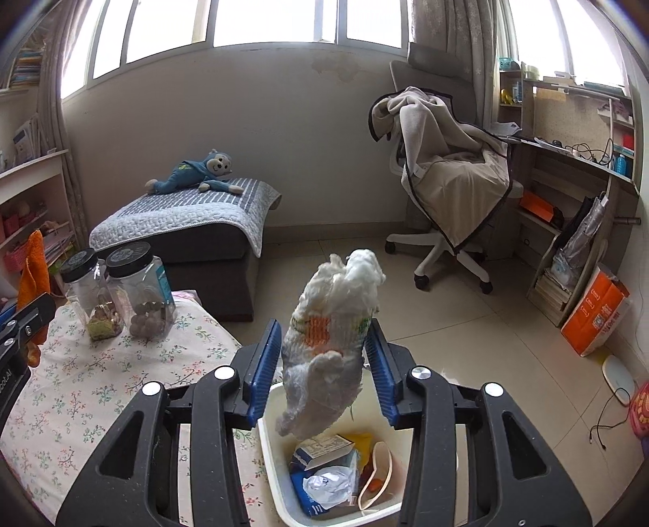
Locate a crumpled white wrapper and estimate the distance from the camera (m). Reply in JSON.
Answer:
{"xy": [331, 341], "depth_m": 0.098}

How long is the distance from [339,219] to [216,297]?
819 mm

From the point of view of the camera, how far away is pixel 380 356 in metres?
0.090

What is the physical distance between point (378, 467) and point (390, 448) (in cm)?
4.9

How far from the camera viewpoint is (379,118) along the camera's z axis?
89.7 cm

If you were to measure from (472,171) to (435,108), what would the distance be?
10.93 inches

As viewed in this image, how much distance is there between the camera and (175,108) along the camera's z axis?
0.853 meters

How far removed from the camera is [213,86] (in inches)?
33.64

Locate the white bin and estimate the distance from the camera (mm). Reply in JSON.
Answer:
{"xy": [272, 454], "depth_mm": 234}

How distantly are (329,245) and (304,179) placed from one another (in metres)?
0.362

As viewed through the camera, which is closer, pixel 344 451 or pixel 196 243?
pixel 344 451

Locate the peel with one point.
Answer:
(33,276)

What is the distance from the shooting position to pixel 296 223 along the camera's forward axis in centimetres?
129.4

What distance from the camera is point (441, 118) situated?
2.389 ft

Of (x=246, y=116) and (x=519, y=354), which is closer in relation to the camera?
(x=519, y=354)

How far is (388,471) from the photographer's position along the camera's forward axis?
0.317 meters

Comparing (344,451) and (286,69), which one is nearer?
(344,451)

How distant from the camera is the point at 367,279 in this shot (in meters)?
0.104

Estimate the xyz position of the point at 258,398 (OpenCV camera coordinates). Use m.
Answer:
(-0.022, 0.045, 0.074)

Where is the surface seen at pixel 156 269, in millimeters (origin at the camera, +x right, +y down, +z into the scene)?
(-286, 8, 357)
